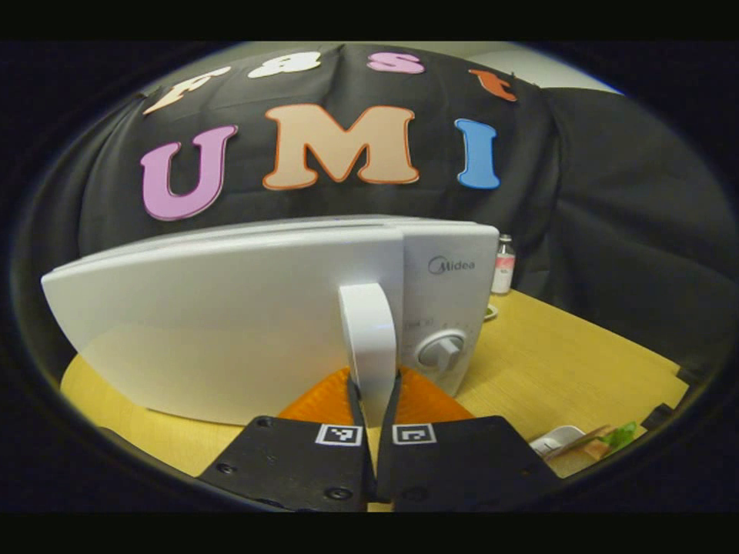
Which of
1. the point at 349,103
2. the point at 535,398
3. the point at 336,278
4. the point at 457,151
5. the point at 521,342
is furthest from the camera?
the point at 457,151

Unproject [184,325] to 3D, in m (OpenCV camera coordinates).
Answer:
(-0.115, 0.033, 0.117)

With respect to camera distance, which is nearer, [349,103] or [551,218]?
[349,103]

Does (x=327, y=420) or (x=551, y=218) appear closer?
(x=327, y=420)

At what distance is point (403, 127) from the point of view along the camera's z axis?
46.8 centimetres

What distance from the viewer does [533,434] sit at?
0.507ft

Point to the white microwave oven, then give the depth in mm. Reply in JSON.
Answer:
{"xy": [232, 323], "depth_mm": 122}

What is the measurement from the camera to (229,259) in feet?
0.360

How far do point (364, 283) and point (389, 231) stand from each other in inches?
1.31

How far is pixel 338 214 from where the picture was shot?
1.690 feet

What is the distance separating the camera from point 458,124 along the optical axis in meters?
0.483

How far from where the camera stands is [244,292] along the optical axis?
11.7cm

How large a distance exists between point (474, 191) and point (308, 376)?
61.9 cm

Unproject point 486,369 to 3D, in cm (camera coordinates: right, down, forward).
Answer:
(15.3, 13.9, 27.6)

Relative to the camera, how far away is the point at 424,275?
0.141 metres

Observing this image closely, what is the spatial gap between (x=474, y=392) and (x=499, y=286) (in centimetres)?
39.0

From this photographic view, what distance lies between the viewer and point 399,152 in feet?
1.611

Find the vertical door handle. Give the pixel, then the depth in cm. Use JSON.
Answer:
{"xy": [368, 338], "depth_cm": 10.7}

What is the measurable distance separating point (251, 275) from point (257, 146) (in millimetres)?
476
